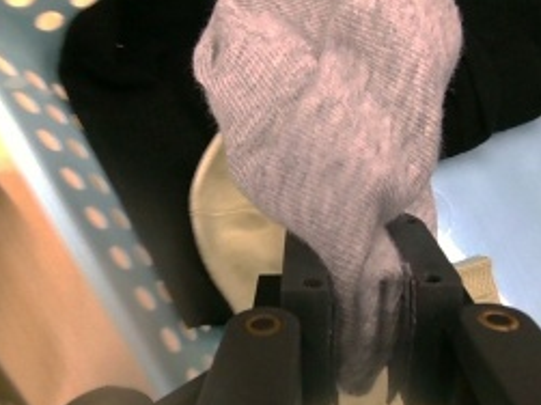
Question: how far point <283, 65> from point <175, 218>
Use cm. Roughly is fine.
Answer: 11

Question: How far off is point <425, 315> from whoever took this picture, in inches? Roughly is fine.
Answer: 3

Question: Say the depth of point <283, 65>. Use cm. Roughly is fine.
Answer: 9

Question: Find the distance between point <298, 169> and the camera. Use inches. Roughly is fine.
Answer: 3

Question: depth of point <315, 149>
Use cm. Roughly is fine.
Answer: 9

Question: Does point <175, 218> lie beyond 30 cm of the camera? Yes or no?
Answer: No.

